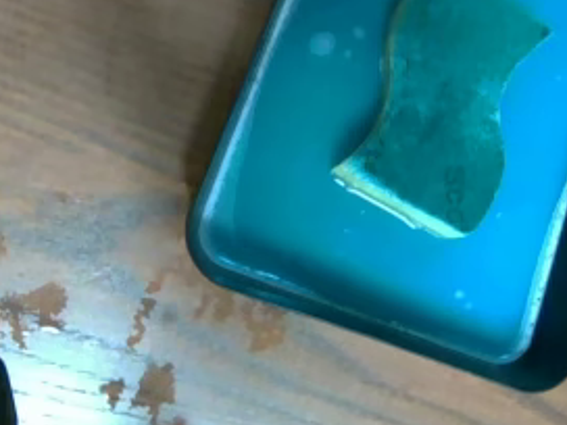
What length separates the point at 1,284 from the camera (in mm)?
299

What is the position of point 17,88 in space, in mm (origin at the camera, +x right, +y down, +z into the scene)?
(-118, -55, 302)

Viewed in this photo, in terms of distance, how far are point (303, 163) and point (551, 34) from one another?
0.149m

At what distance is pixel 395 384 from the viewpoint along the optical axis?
330 millimetres

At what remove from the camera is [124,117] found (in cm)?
31.0

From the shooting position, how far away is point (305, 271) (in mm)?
315

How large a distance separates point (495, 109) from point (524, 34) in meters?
0.040

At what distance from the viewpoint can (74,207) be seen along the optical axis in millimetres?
305

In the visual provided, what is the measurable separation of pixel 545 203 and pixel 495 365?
0.085m

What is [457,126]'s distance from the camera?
0.309 metres

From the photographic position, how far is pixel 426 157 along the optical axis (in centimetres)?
30.5

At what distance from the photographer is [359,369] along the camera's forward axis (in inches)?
12.89

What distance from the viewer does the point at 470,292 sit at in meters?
0.328

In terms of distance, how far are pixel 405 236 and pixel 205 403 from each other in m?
0.119

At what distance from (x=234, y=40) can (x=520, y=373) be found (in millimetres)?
206

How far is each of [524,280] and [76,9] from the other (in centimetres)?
25.0

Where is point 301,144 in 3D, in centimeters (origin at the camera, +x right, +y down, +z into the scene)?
(0.9, -3.2, 31.6)

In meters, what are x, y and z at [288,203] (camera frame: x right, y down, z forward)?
(0.003, -0.005, 0.314)
